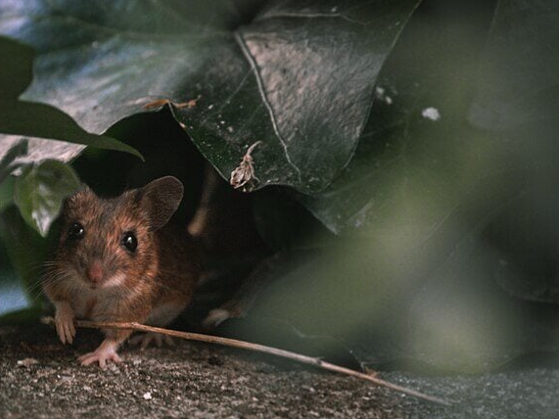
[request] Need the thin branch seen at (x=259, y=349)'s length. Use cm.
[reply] around 10.1 centimeters
